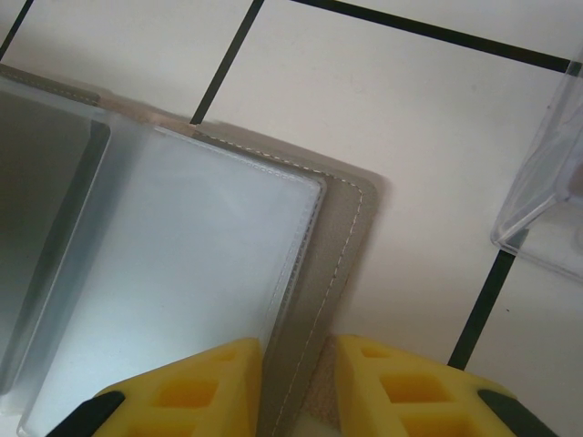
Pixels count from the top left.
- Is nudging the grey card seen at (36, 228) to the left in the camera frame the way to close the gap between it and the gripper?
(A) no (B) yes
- (A)
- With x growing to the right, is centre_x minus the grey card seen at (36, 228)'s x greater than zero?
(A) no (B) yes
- (B)
